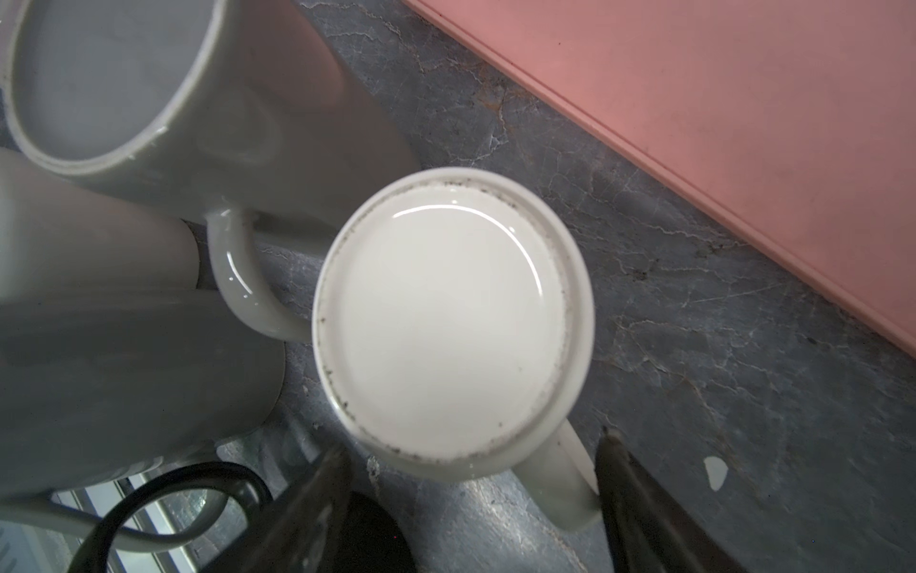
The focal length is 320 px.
The depth of the white mug is 3 in.
Width-wise, the white mug comes in at 3 in.
